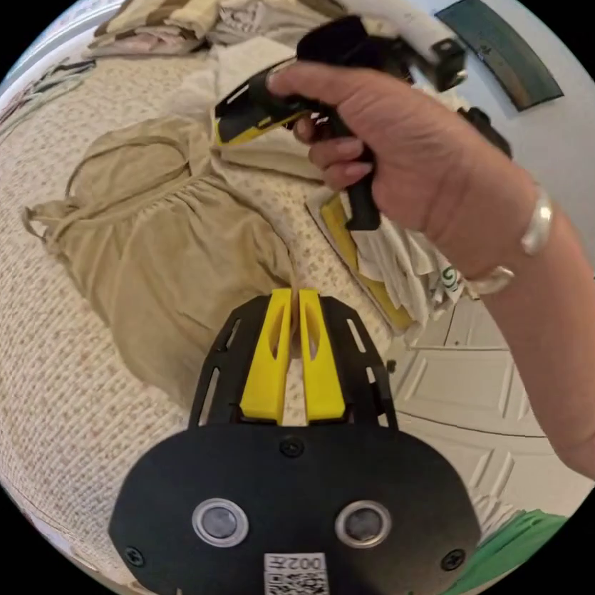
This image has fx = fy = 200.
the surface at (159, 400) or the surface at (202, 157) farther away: The surface at (202, 157).
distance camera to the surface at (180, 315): 163 mm.
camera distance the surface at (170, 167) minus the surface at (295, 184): -67 mm.
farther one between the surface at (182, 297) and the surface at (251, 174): The surface at (251, 174).
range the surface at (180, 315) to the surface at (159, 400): 80 mm.
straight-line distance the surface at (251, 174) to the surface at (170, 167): 92 mm.
